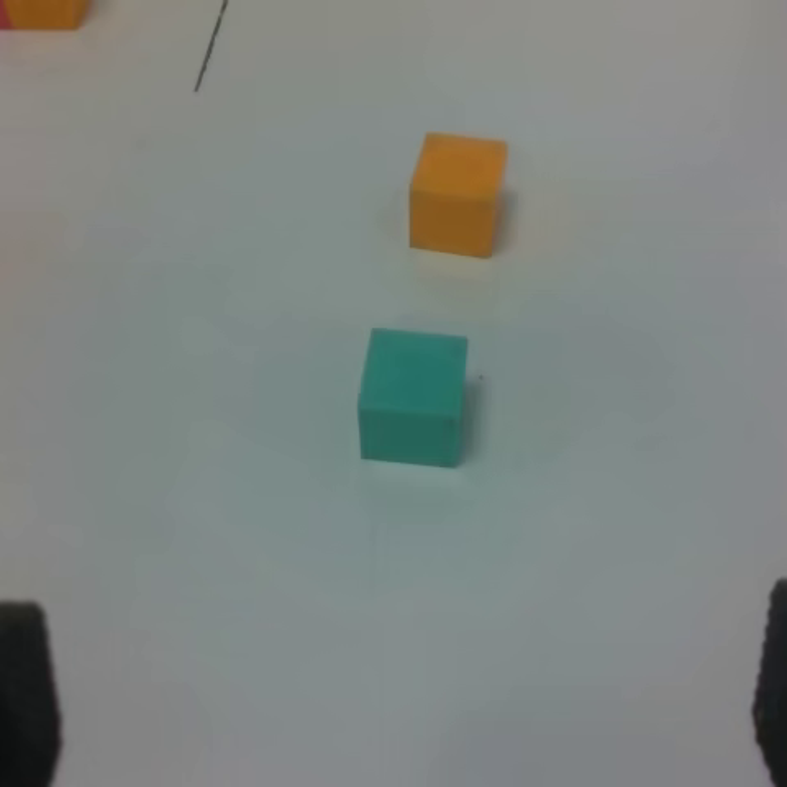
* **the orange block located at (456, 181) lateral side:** right
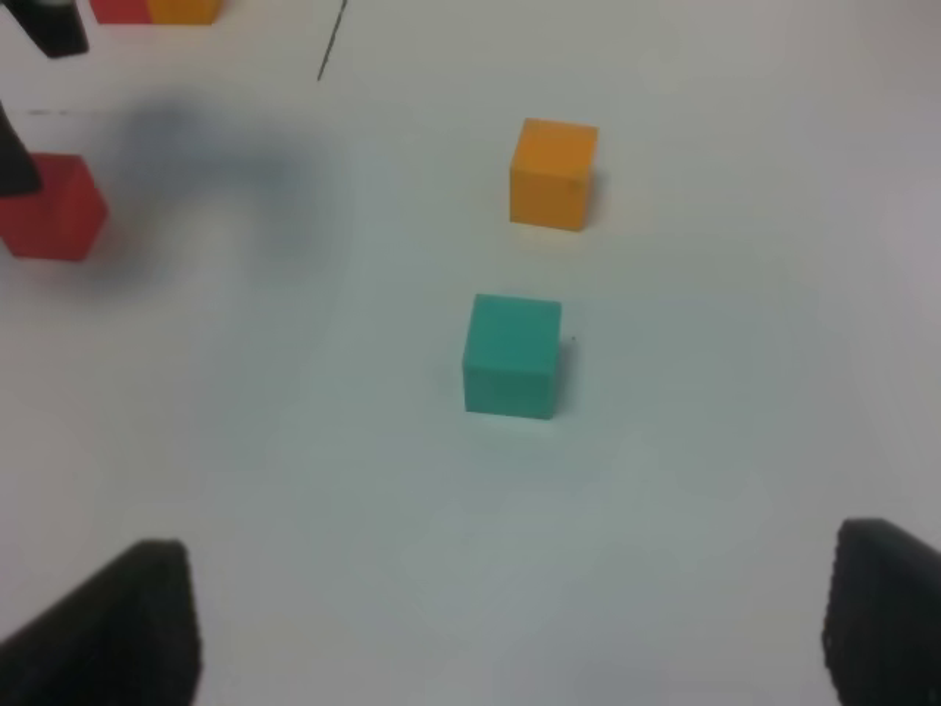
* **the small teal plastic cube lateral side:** right
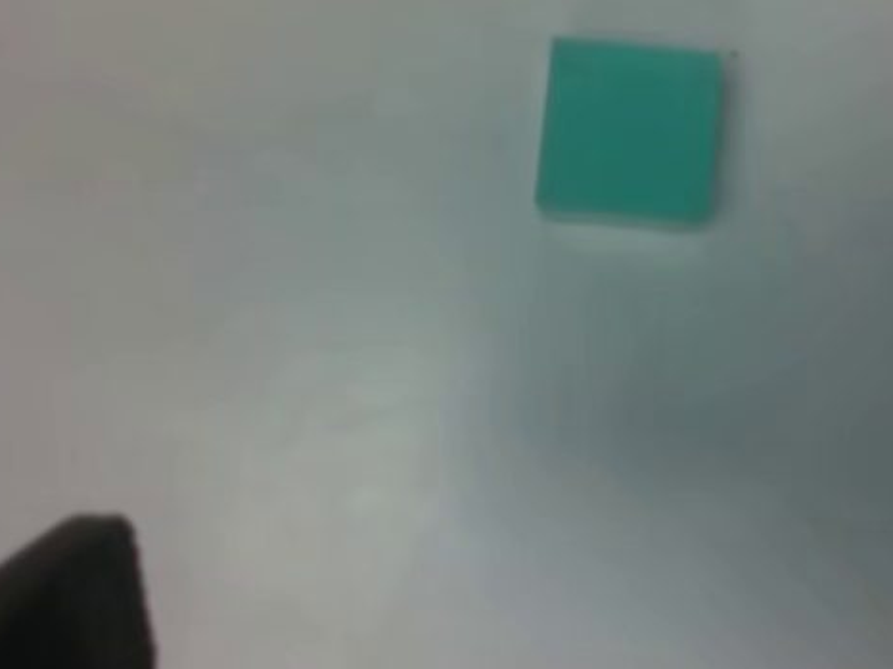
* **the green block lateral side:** right
